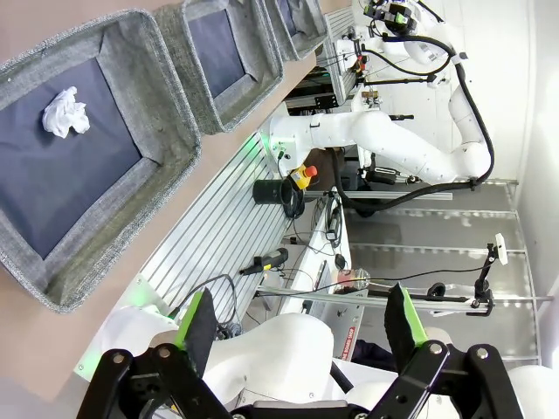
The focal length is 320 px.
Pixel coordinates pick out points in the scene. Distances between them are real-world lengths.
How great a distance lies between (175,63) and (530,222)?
3.66 metres

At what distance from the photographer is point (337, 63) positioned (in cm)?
180.0

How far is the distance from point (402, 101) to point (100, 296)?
345.1cm

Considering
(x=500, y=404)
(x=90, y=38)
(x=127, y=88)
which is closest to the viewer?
(x=500, y=404)

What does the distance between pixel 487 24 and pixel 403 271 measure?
2.74m

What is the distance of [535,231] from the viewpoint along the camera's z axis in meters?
2.53

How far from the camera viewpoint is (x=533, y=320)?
2.06m

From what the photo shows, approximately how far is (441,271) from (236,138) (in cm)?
290.9

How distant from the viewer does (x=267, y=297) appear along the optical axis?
3.331 feet

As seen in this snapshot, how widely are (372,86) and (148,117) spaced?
2.60m

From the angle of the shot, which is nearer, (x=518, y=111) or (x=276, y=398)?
(x=276, y=398)

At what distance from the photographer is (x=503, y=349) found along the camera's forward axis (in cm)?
200.6

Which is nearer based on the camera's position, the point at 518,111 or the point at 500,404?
the point at 500,404

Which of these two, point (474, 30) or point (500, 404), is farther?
point (474, 30)

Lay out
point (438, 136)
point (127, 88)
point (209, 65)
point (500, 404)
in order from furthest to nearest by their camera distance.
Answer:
point (438, 136) > point (209, 65) > point (127, 88) > point (500, 404)

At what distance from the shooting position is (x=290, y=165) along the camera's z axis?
109.8 centimetres

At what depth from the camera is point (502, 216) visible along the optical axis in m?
3.08

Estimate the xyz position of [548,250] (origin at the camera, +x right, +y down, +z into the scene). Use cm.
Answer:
(245.3, 33.9, 218.2)

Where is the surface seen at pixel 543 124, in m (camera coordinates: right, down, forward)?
(2.783, -0.964, 2.471)

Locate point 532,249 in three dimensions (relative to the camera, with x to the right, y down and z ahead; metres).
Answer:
(2.573, 0.362, 2.554)

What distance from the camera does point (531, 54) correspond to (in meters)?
2.32

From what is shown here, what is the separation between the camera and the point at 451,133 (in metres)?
3.21

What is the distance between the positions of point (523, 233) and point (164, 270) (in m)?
3.67
